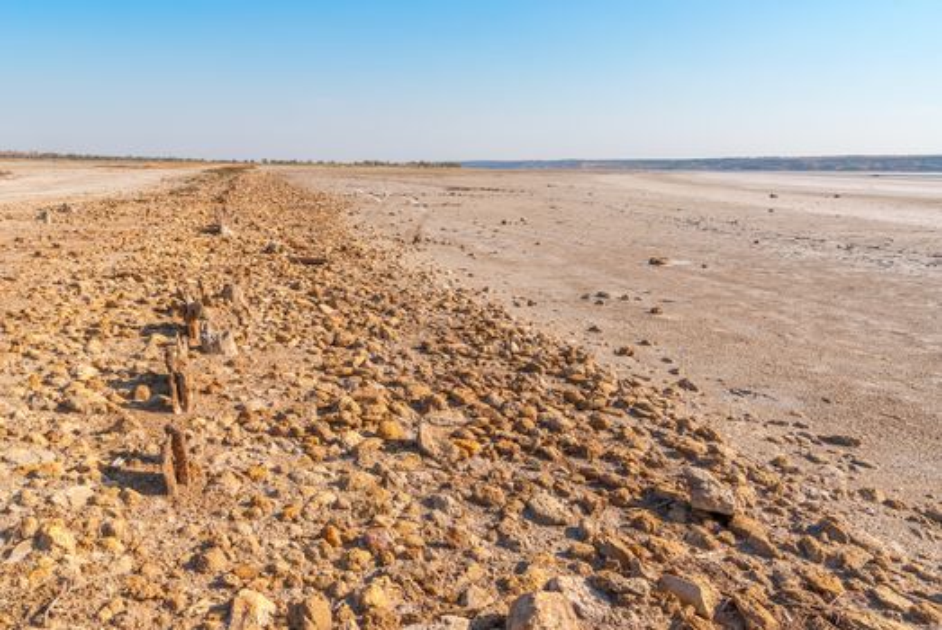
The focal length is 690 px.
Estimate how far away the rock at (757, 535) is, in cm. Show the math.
Edge pixels: (732, 516), (778, 556)
Actual size ≈ 30.6 cm
Size in the image = sqrt((778 - 732)^2 + (556 - 516)^2) = 61 px
Distance from the camera = focal length * actual size / size in the image = 690 * 30.6 / 61 = 346.1 cm
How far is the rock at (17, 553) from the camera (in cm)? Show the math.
Edge pixels: (5, 564), (30, 540)
Actual size ≈ 14.0 cm
Size in the image = sqrt((30 - 5)^2 + (564 - 540)^2) = 35 px
Distance from the camera = focal length * actual size / size in the image = 690 * 14.0 / 35 = 276.0 cm
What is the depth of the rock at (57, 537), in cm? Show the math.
Edge pixels: (38, 542), (76, 542)
Actual size ≈ 15.9 cm
Size in the image = 76 - 38 = 38 px
Distance from the camera = focal length * actual size / size in the image = 690 * 15.9 / 38 = 288.7 cm
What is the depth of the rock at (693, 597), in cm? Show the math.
Edge pixels: (660, 576), (715, 613)
Actual size ≈ 27.7 cm
Size in the image = sqrt((715 - 660)^2 + (613 - 576)^2) = 66 px
Distance from the camera = focal length * actual size / size in the image = 690 * 27.7 / 66 = 289.6 cm
